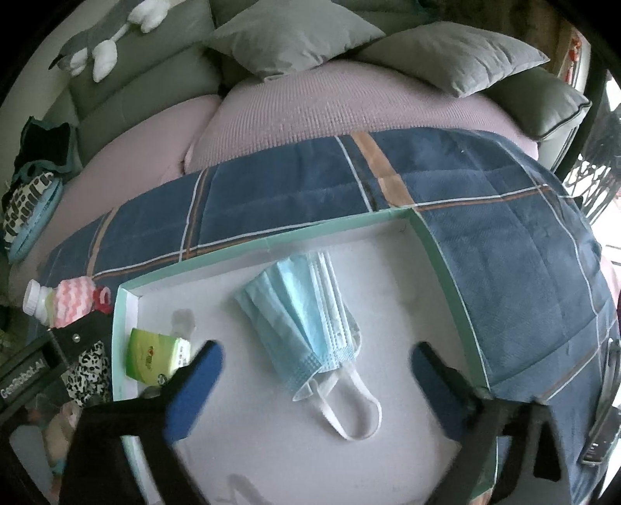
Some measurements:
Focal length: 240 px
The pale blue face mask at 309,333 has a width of 6.1 cm.
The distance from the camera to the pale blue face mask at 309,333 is 14.3 cm.
